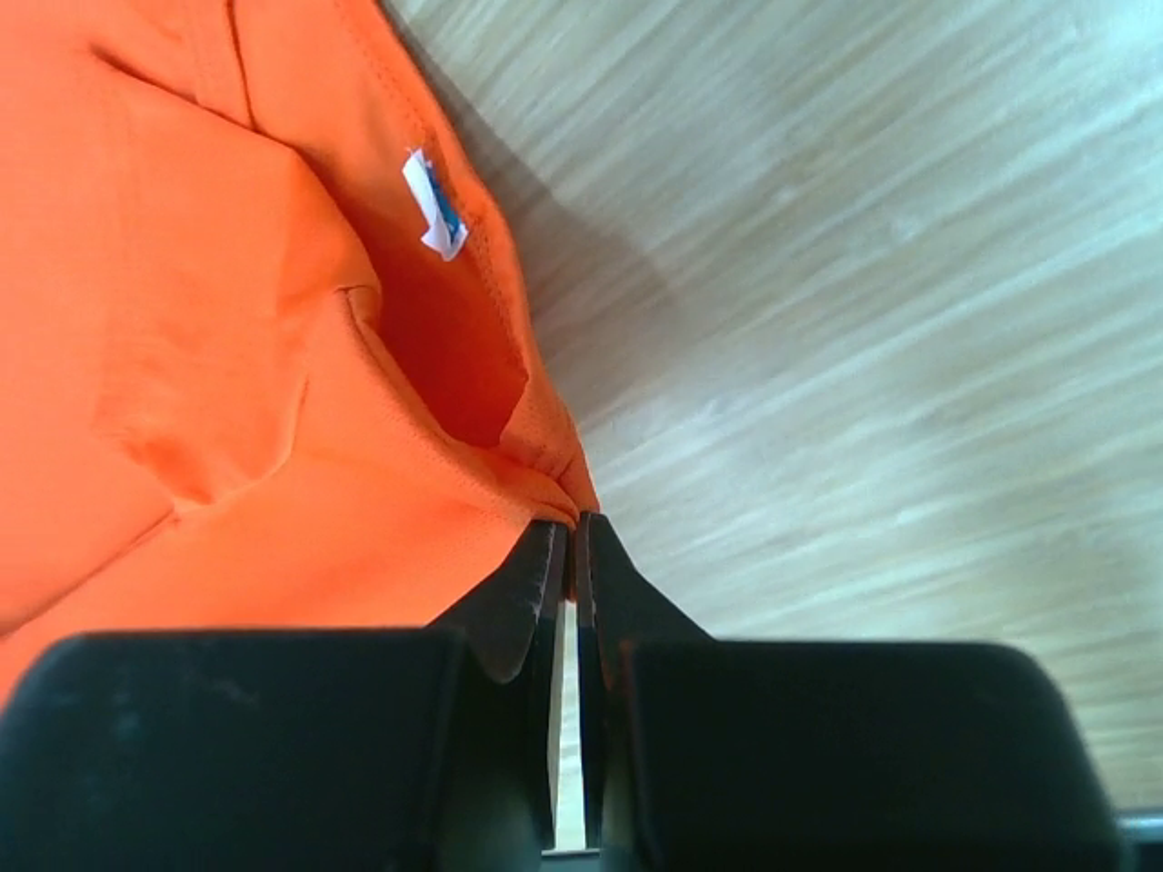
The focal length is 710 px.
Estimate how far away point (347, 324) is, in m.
0.20
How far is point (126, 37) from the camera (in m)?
0.20
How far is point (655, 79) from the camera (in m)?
0.16
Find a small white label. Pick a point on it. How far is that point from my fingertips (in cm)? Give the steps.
Where the fingertips would meet: pixel (570, 521), depth ≈ 14.9 cm
Small white label: pixel (431, 202), depth ≈ 18.4 cm
Ahead = object depth − fingertip depth = 18.4 − 14.9 = 3.5 cm
Right of the fingertips ≈ -3.7 cm
Down from the fingertips ≈ -7.8 cm
Distance = √(ahead² + right² + down²) = √(3.5² + (-3.7)² + (-7.8)²) = 9.3 cm
